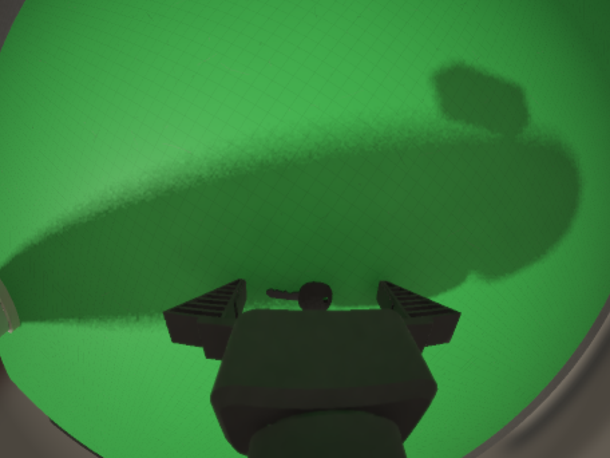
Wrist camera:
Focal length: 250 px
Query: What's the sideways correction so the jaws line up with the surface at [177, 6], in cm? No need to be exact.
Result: 9 left
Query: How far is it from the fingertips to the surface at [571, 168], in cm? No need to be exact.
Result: 26
